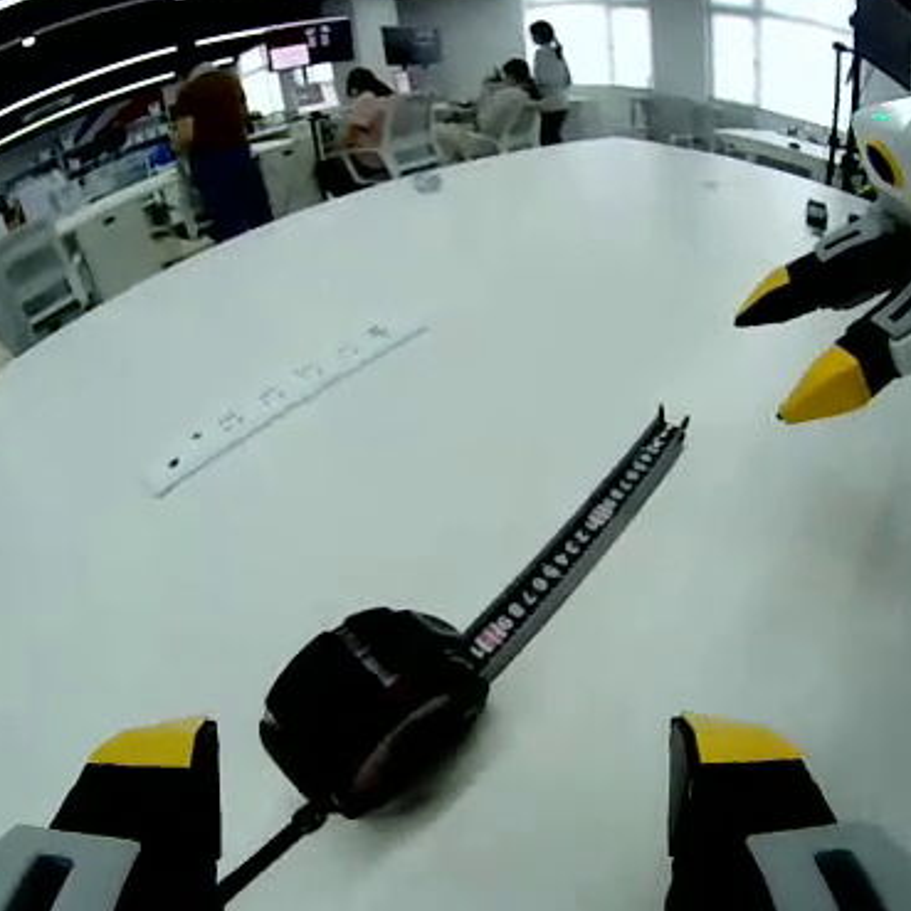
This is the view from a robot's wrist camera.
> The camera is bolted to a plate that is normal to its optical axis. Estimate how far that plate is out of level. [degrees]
48
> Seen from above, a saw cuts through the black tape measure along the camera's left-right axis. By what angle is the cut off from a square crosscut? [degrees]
48
